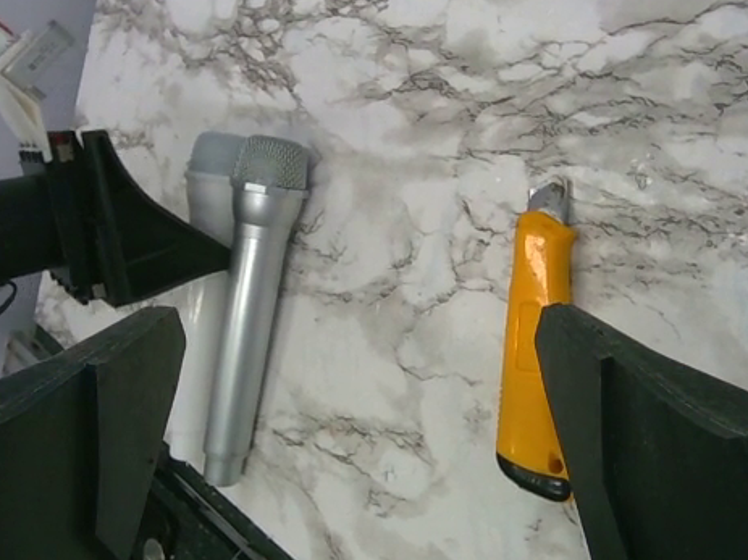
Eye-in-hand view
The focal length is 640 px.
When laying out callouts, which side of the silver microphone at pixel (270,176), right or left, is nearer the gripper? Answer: right
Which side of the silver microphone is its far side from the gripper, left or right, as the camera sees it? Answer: left
